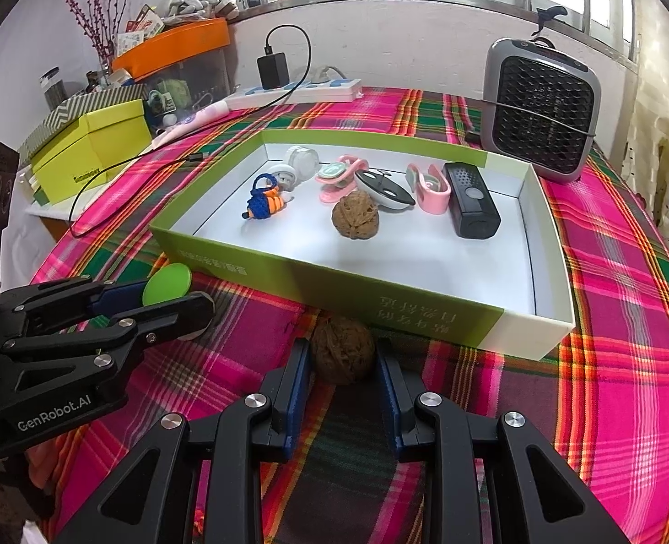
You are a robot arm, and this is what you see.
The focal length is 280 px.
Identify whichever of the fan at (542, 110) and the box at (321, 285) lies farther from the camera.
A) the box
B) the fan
B)
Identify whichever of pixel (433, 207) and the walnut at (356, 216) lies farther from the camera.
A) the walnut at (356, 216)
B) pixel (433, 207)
B)
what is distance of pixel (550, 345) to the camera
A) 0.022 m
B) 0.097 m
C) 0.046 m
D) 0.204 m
B)
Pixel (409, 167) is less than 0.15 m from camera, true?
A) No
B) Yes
A)
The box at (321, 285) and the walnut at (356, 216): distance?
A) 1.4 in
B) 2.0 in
B)
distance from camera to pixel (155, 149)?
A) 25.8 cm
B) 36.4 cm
B)
